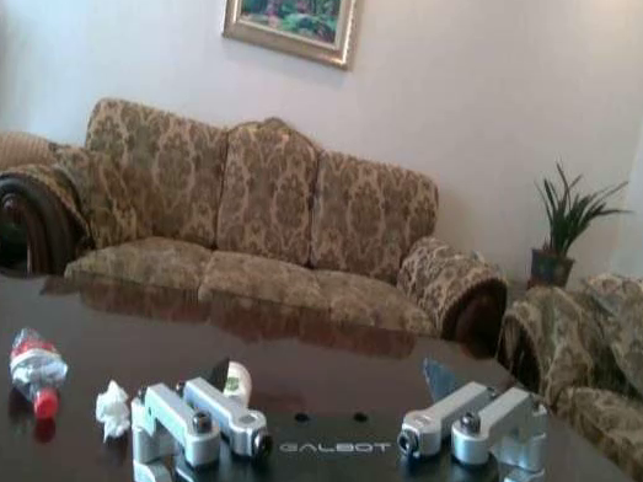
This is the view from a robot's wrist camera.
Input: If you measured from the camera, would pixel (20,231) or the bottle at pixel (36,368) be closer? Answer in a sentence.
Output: Depth-wise, of pixel (20,231) and the bottle at pixel (36,368), the nearer is the bottle at pixel (36,368).
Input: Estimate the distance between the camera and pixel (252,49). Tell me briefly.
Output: Looking through the camera, pixel (252,49) is about 2.55m away.
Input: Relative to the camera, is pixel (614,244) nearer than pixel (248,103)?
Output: nope
